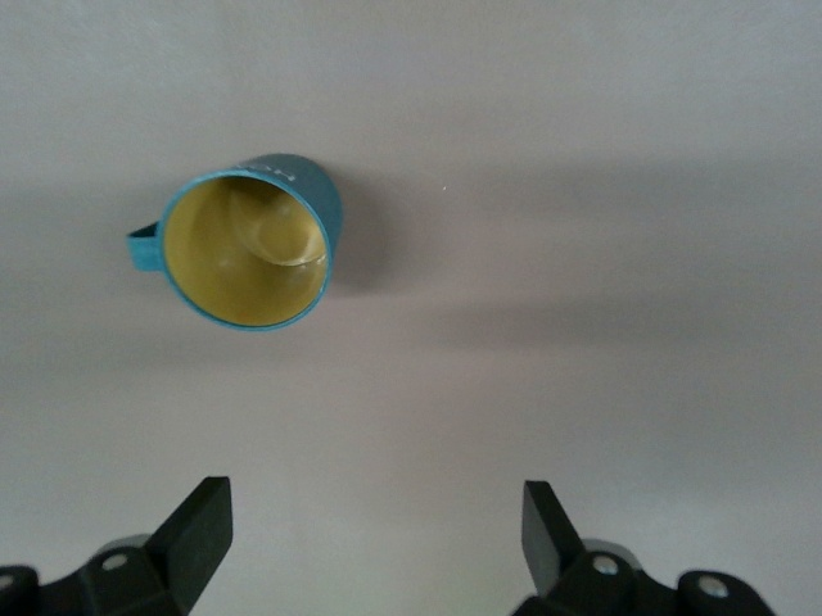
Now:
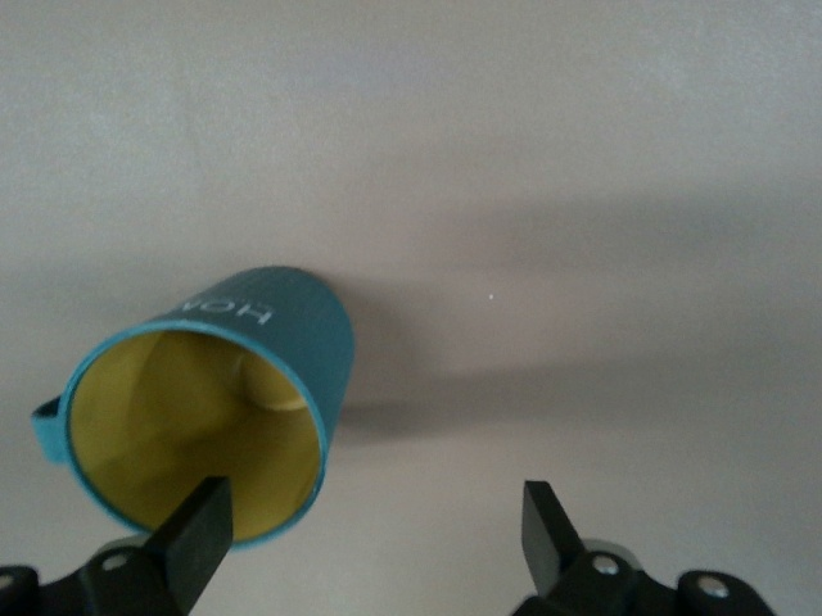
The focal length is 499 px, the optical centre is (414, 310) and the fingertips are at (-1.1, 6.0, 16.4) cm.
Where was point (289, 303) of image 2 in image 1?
[302, 174]
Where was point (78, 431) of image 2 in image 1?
[168, 249]
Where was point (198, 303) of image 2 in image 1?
[246, 165]
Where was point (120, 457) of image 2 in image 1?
[189, 272]
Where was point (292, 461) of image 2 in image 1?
[296, 292]
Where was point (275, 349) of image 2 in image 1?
[303, 195]
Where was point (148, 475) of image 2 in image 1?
[206, 289]
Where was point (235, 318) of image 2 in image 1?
[275, 175]
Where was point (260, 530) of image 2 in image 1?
[268, 323]
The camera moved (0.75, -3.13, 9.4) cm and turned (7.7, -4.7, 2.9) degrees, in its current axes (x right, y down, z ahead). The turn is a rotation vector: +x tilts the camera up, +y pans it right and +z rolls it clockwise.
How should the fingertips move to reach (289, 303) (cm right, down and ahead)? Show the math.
Same point in image 1: (302, 174)
Lens distortion: small
With the camera's turn undone = (302, 174) rotated by (-7.7, 4.7, -2.9) degrees = (342, 250)
Parallax in x = 342 - 289 = 53 px
Pixels from centre = 342 - 414 = -72 px
Depth = (focal length * move right - pixels from centre * move ahead) / parallax = (499 * 0.75 - (-72) * 9.4) / 53 = (374.25 - (-676.8)) / 53 = 1051.05 / 53 = 19.8 cm
Right of the camera = (x - centre x) * depth / focal length = (289 - 414) * 19.8 / 499 = -5.0 cm
Down from the camera = (y - centre y) * depth / focal length = (303 - 310) * 19.8 / 499 = -0.3 cm
Offset = (right, down, depth) - fingertips = (-5.0, -0.3, 19.8) - (-1.1, 6.0, 16.4) = (-3.9, -6.3, 3.4) cm
Is that point where the fingertips would close? no
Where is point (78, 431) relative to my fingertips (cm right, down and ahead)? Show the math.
Same point in image 1: (168, 249)
Lens distortion: small
With the camera's turn undone = (168, 249) rotated by (-7.7, 4.7, -2.9) degrees = (217, 328)
Parallax in x = 217 - 78 = 139 px
Pixels from centre = 217 - 414 = -197 px
Depth = (focal length * move right - pixels from centre * move ahead) / parallax = (499 * 0.75 - (-197) * 9.4) / 139 = (374.25 - (-1851.8)) / 139 = 2226.05 / 139 = 16.0 cm
Right of the camera: about -10.9 cm
Down from the camera: about 4.0 cm
Offset = (right, down, depth) - fingertips = (-10.9, 4.0, 16.0) - (-1.1, 6.0, 16.4) = (-9.8, -2.0, -0.4) cm
Is that point where the fingertips would close? no
